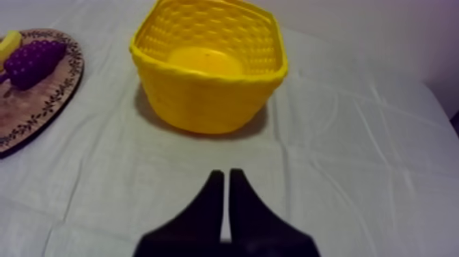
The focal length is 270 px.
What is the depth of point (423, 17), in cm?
54.8
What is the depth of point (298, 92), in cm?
44.7
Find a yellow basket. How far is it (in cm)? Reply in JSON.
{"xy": [204, 102], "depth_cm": 28.1}
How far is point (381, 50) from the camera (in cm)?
63.8
